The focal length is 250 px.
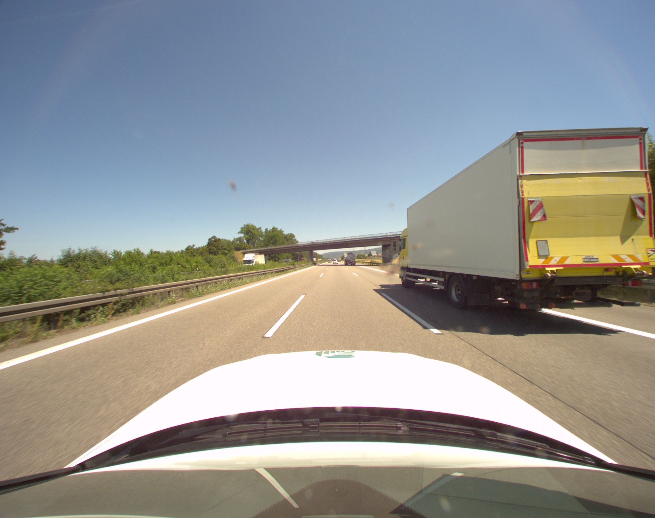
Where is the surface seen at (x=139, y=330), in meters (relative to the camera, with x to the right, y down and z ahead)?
(-4.33, 1.60, 5.50)

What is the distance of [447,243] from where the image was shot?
784 cm

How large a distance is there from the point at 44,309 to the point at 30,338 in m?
0.59

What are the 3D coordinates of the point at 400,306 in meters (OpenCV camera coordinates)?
(2.21, 1.55, 7.90)

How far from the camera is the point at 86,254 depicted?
33.6 m

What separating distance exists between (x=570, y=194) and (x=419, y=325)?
11.5ft

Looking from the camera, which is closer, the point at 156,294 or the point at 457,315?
the point at 457,315

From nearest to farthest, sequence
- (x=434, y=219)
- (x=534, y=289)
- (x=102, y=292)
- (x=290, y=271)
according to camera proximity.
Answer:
(x=534, y=289)
(x=102, y=292)
(x=434, y=219)
(x=290, y=271)

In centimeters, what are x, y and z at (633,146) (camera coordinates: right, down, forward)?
(487, -177, 397)

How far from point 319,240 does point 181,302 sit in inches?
2451

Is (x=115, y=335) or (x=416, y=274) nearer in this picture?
(x=115, y=335)

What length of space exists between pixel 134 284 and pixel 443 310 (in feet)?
32.1

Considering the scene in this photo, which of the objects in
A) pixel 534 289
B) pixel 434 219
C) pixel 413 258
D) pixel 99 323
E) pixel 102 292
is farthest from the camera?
pixel 413 258

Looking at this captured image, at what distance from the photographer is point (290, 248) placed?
79.6m

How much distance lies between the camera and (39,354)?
4113 mm

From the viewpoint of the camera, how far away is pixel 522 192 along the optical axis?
15.4 ft

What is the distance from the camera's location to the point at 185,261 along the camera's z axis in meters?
51.8

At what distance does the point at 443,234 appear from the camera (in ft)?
26.5

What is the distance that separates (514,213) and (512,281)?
1994mm

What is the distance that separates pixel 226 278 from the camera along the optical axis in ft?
48.0

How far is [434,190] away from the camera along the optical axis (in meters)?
8.80

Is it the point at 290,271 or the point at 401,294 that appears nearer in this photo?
the point at 401,294

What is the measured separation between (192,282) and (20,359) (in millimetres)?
7252
